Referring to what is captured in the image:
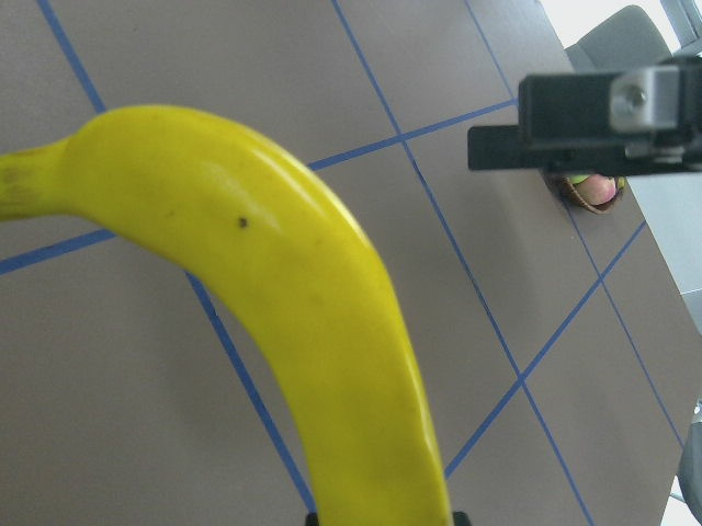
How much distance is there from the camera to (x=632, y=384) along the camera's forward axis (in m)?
0.994

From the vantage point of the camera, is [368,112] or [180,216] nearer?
[180,216]

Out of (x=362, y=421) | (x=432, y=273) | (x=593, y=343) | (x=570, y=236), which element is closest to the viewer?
(x=362, y=421)

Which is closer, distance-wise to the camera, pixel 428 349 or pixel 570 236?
pixel 428 349

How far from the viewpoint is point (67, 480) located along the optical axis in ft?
1.194

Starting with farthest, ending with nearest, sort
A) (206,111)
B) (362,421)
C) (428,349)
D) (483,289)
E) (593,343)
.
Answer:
(593,343) > (483,289) > (428,349) > (206,111) > (362,421)

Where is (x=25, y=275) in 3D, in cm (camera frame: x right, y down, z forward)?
(-24.5, 0.8, 38.2)

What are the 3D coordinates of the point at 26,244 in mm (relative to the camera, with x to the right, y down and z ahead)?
(-248, -16, 388)

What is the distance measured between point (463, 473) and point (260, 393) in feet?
0.983

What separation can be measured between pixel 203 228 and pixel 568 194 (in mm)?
1023

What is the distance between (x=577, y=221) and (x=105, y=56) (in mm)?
896

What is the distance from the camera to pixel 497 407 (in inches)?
27.71

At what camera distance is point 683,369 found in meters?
1.194

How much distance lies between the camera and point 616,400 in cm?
93.5

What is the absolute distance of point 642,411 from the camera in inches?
38.94

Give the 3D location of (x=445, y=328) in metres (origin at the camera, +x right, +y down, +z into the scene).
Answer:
(0.126, 0.084, 0.678)

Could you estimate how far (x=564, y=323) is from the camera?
88.5 centimetres

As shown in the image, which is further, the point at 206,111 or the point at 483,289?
the point at 483,289

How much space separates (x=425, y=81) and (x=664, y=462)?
2.825ft

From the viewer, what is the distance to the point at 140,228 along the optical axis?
0.430ft

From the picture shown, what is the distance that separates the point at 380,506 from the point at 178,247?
0.080 m

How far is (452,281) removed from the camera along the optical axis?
71.5 cm

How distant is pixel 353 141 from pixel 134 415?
419 mm
